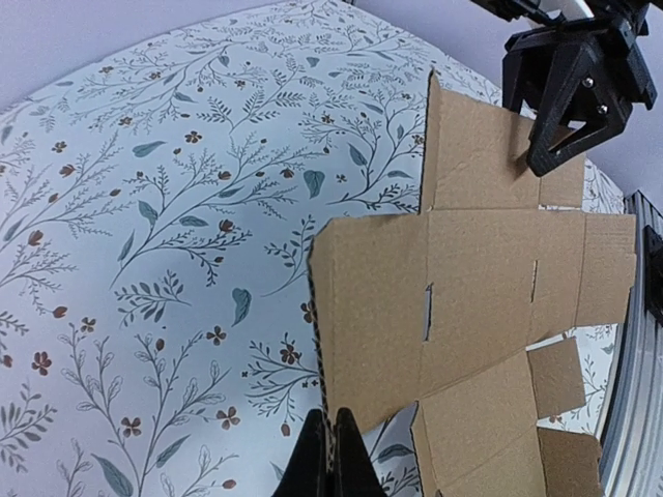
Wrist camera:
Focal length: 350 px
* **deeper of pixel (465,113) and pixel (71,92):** pixel (71,92)
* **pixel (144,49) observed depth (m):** 0.384
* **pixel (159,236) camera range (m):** 0.248
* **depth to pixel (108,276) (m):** 0.220
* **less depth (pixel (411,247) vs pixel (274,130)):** pixel (411,247)
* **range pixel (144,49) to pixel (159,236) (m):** 0.315
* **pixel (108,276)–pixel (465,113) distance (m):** 0.250
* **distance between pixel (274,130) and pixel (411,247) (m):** 0.238
